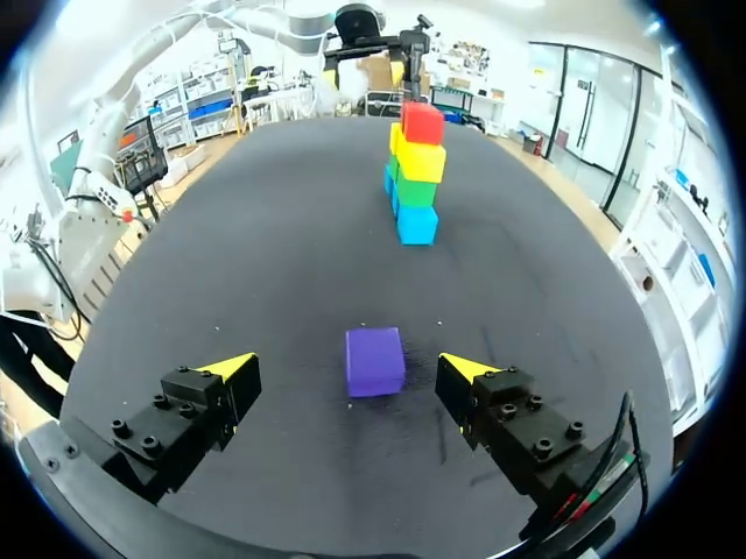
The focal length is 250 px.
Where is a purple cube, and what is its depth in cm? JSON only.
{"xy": [375, 360], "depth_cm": 11.7}
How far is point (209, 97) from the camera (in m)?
2.83
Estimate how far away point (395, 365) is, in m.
0.12
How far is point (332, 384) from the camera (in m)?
0.14
